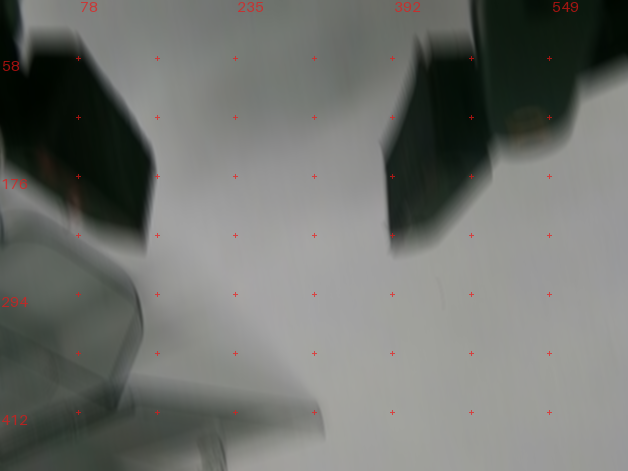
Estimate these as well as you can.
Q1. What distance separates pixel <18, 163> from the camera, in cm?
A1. 6.5

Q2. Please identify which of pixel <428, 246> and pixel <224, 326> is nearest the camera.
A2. pixel <428, 246>

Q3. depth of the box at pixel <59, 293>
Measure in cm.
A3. 17.8

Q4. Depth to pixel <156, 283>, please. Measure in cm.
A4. 17.3

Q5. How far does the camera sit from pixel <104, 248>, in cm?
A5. 16.0

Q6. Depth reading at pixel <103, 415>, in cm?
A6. 15.5

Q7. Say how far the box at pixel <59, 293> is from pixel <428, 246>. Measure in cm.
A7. 15.2

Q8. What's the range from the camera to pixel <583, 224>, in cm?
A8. 14.4

